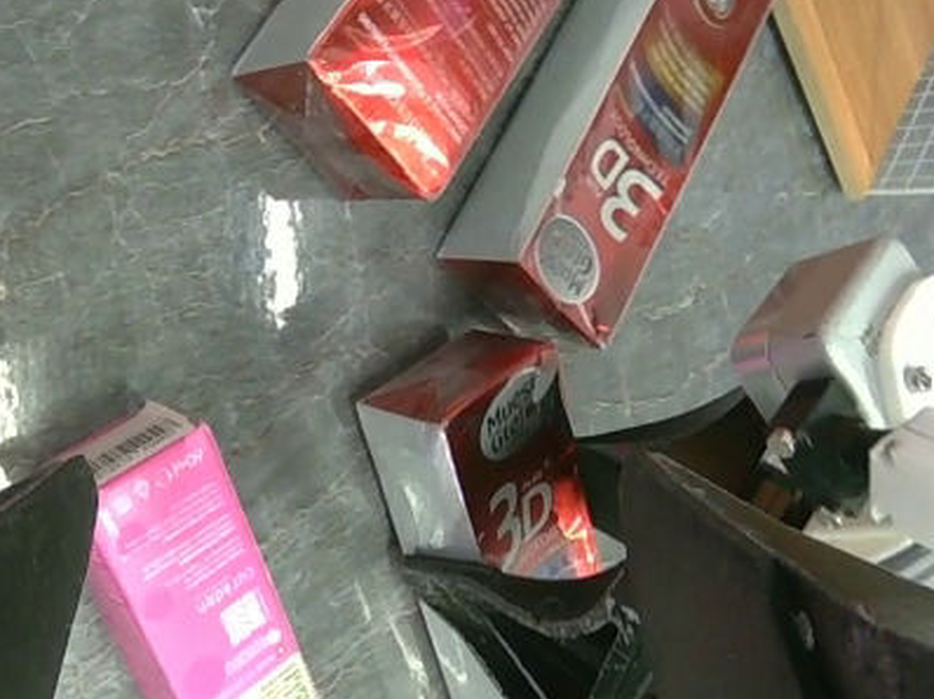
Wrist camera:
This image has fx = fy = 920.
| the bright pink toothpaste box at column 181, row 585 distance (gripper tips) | 10 centimeters. |
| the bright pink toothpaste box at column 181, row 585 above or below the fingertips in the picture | Below. |
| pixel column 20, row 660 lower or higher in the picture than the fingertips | Lower. |
